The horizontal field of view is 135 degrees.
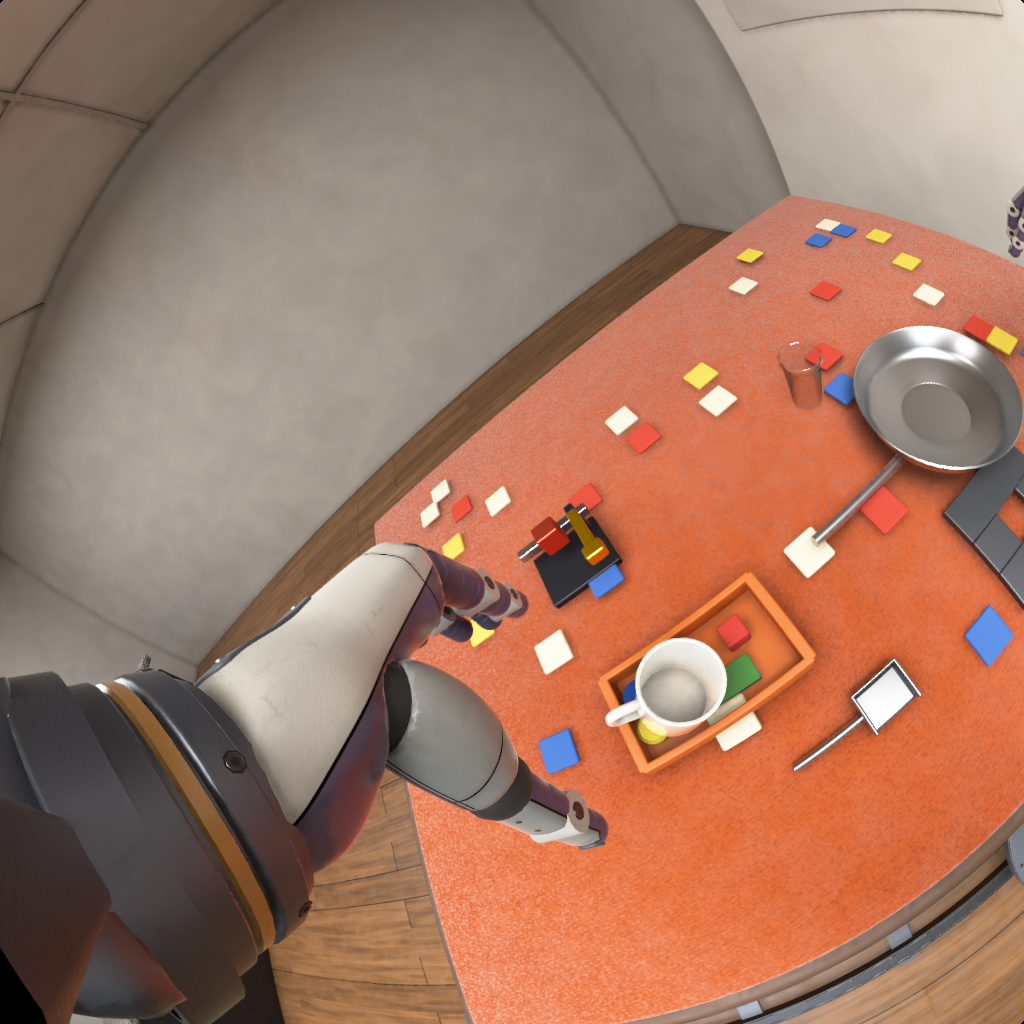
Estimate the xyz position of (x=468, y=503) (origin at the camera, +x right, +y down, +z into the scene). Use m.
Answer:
(-0.090, -0.017, 0.893)

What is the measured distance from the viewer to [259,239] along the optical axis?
6.348 ft

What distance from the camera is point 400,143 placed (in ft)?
6.03

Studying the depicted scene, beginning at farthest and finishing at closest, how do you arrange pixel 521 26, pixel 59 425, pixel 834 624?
pixel 59 425 > pixel 521 26 > pixel 834 624

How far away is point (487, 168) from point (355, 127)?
2.784 ft

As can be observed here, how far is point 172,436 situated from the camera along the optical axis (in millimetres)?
2455

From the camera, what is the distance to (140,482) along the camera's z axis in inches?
100.02

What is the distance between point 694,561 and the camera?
53.7 cm

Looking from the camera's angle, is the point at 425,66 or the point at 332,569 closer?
the point at 425,66

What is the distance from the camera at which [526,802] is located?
104 mm

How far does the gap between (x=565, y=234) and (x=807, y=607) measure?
9.296 feet

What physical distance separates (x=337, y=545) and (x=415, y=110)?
2.94m

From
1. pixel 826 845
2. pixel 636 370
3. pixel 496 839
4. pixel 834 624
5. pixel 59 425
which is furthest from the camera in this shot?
pixel 59 425

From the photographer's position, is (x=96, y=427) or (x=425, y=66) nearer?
(x=425, y=66)

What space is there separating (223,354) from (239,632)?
2553 mm

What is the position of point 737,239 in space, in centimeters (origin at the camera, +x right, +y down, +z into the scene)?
(56.2, -67.9, 83.5)

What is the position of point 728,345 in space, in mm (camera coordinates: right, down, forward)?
(396, -305, 689)

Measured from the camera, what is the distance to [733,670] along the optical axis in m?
0.42

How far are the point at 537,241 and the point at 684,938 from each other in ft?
10.21

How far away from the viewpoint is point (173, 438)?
2.47 meters

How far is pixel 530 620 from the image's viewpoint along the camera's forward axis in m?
0.65

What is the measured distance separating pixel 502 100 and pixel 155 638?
5.70 meters

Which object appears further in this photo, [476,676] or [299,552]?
[299,552]
